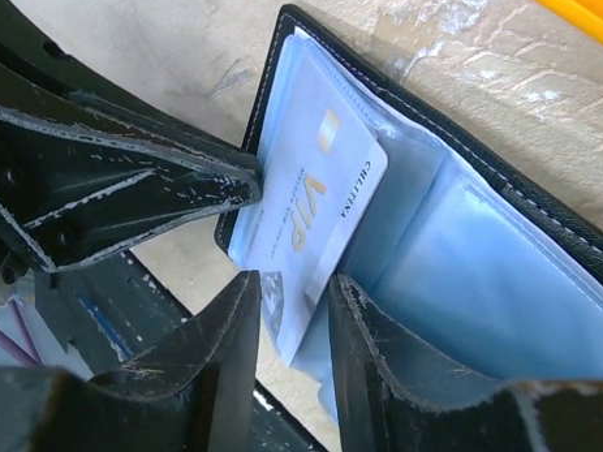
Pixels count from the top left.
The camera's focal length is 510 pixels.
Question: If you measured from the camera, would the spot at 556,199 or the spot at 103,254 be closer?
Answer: spot at 556,199

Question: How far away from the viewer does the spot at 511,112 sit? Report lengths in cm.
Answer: 12.5

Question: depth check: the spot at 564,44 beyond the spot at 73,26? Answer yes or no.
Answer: No

